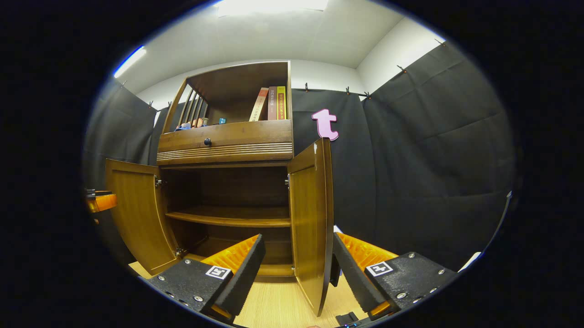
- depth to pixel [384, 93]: 0.903 m.
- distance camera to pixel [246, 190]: 0.821 m.
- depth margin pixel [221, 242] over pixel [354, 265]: 0.657 m.
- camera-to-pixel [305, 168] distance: 0.261 m.
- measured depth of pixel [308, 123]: 1.077 m.
